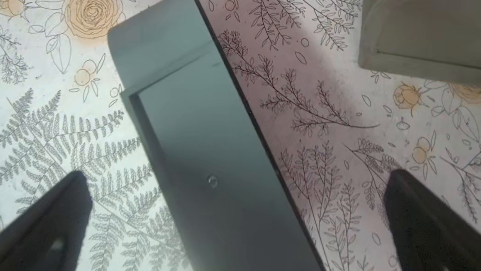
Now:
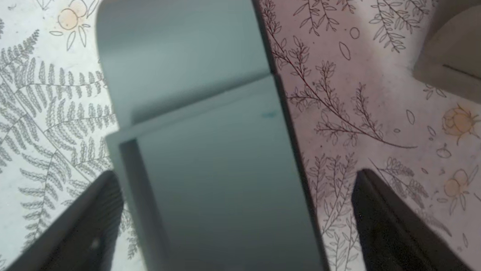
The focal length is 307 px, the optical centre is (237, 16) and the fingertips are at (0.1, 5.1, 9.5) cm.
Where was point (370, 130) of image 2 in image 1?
[337, 118]
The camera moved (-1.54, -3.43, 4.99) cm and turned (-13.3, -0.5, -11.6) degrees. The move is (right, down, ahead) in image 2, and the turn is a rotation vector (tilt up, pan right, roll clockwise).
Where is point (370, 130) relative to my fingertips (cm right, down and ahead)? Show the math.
Same point in image 1: (337, 118)
Lens distortion: small
Without the rotation = (337, 118) rotated by (13.3, 0.5, 11.6) degrees = (320, 61)
Shift in y = 61 - 130 = -69 px
Pixels from centre = 61 - 16 = 45 px
Depth = (focal length * move down - pixels from centre * move ahead) / shift = (307 * (-3.43) - 45 * 4.99) / (-69) = (-1053.01 - 224.55) / (-69) = -1277.56 / (-69) = 18.5 cm
Right of the camera ≈ 8.1 cm
Down from the camera ≈ 6.4 cm
Offset = (right, down, depth) - fingertips = (8.1, 6.4, 18.5) - (0.1, 5.1, 9.5) = (8.0, 1.3, 9.0) cm
Between the fingers? no
